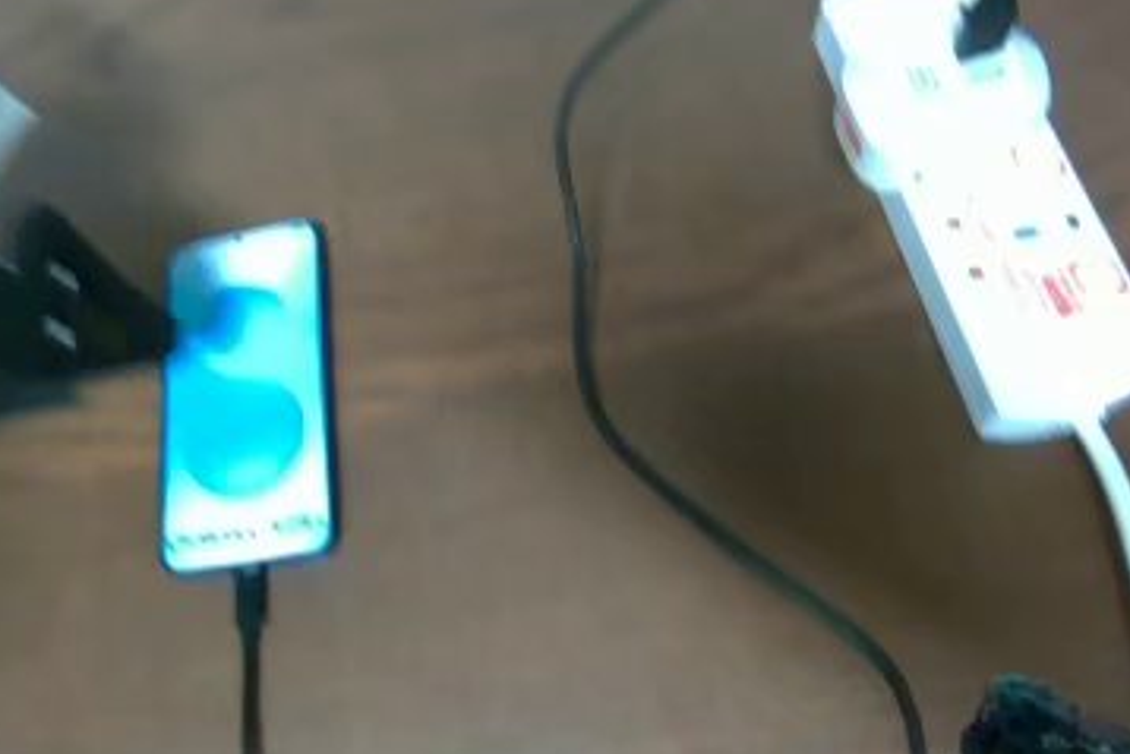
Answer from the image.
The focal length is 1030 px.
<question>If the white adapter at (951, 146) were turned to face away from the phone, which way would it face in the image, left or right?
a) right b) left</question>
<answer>a</answer>
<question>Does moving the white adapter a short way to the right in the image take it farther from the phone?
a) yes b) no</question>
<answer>a</answer>
